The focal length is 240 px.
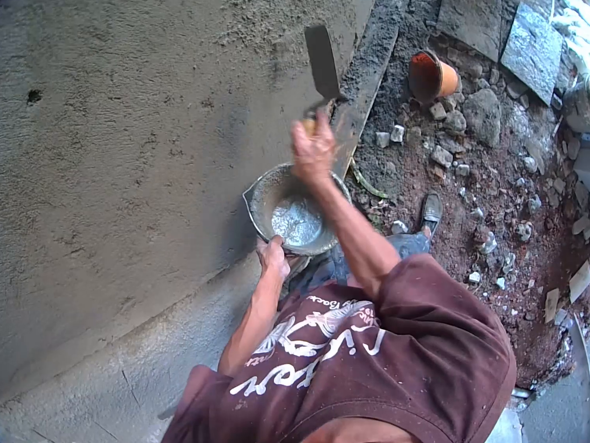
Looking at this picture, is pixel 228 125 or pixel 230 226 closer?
pixel 228 125

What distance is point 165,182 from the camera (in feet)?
1.268

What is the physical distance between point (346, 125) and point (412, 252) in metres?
0.701

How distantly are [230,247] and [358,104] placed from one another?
89.6 centimetres

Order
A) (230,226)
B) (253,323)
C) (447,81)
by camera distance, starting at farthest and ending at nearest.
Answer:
1. (447,81)
2. (230,226)
3. (253,323)

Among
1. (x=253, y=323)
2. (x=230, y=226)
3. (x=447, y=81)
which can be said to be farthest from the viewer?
(x=447, y=81)

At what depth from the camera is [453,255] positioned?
3.831ft

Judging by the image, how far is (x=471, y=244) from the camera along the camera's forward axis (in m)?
1.108

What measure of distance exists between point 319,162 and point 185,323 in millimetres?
709

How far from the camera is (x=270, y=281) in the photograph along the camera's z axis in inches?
19.50

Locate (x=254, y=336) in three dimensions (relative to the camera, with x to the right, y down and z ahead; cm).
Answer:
(-7.7, 21.9, 42.2)

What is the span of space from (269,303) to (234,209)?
0.296 metres

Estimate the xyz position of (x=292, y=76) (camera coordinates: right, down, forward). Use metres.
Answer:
(-0.008, -0.396, 0.576)

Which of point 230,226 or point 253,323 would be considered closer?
point 253,323

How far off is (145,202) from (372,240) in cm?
39.2

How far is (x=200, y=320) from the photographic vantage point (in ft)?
2.781

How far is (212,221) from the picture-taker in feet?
1.914

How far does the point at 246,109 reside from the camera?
0.495 metres

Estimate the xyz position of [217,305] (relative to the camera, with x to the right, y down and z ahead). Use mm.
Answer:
(-327, 350, 934)

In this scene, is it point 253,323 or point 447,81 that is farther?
point 447,81

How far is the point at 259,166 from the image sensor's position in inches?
26.44

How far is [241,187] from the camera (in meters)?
0.637

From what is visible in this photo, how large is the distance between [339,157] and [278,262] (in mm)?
794
